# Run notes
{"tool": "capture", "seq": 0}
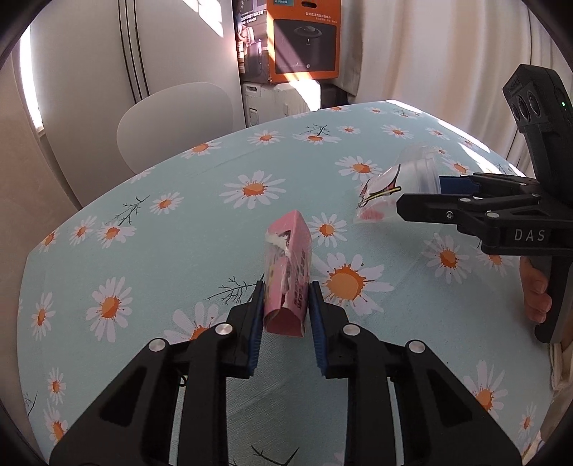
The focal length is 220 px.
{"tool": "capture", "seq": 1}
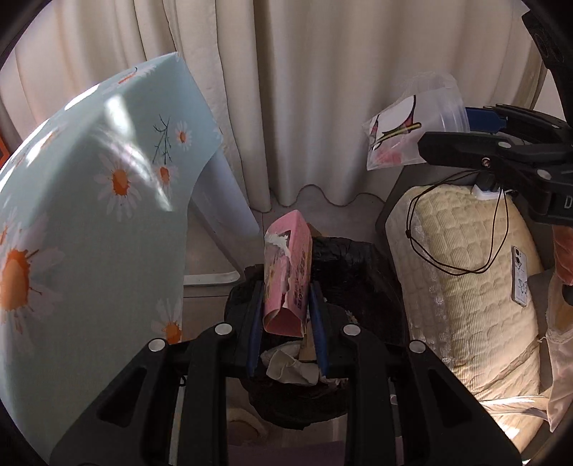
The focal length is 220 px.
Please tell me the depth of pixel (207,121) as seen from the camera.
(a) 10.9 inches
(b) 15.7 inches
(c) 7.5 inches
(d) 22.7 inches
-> a
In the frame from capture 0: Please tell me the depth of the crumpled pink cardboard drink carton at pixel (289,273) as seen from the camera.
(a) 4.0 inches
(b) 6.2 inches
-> a
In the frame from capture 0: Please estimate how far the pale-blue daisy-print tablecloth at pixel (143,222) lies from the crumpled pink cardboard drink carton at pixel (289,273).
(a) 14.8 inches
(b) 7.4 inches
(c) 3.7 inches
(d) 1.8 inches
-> b
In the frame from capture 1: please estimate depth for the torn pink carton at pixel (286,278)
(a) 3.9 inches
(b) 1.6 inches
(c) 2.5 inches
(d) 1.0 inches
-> a
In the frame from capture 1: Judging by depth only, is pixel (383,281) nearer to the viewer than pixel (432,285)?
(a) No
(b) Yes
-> b
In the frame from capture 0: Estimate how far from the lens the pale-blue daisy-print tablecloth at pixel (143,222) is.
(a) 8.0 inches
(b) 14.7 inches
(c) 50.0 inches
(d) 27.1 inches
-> a
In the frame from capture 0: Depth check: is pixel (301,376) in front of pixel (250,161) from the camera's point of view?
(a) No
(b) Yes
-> b
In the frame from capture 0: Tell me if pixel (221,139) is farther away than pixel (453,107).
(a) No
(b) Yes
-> a
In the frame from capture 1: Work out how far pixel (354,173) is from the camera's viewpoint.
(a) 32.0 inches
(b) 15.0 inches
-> a
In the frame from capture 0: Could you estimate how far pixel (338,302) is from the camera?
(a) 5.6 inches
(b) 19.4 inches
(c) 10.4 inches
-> a
